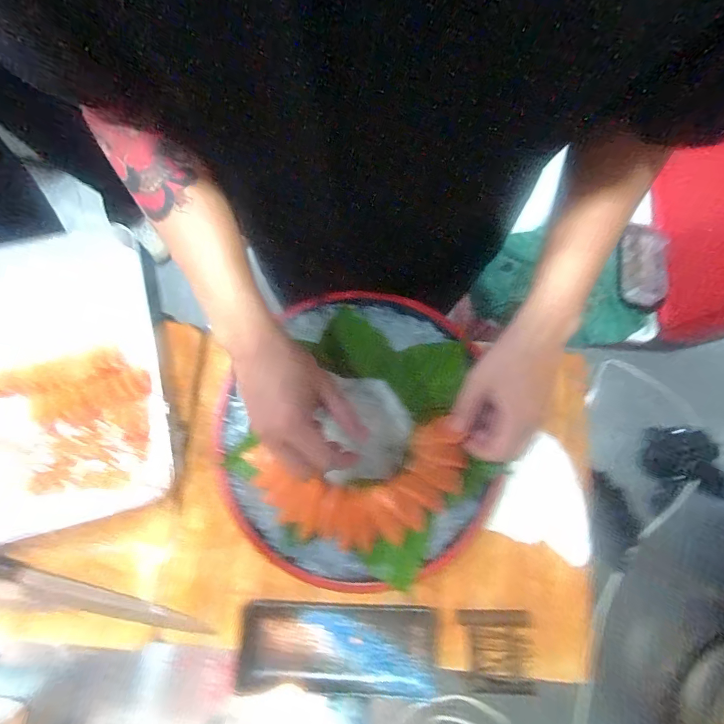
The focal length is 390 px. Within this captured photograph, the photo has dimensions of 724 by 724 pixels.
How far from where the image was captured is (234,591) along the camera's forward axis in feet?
1.445

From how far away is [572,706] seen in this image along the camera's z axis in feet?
1.501

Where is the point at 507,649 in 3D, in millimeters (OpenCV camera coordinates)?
(161, 320, 433)

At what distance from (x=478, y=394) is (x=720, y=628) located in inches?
17.05

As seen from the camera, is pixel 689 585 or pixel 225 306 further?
pixel 689 585

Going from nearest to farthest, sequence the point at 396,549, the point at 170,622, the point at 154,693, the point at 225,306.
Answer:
the point at 225,306 → the point at 396,549 → the point at 170,622 → the point at 154,693

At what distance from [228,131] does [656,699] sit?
2.737 ft

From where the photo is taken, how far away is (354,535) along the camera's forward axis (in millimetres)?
394

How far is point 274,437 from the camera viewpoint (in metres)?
0.308

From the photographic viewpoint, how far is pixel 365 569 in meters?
0.403

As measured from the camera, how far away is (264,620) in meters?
0.431

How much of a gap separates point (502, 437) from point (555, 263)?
6.69 inches

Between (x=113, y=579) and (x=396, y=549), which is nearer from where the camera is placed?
(x=396, y=549)

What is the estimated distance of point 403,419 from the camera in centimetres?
42.1

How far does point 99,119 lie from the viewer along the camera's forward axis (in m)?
0.297

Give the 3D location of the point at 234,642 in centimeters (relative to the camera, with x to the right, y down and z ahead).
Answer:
(-13.9, 30.6, 42.6)

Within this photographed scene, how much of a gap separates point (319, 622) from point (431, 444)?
23.9 cm

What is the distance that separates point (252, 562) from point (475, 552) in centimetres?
26.4

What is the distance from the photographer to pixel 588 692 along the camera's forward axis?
18.17 inches

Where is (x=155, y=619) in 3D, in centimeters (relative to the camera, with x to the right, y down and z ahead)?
(-23.2, 28.8, 43.7)

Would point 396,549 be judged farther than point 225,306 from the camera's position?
Yes

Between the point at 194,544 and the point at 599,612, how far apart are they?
494 mm

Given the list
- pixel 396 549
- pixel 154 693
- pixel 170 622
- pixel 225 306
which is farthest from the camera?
pixel 154 693
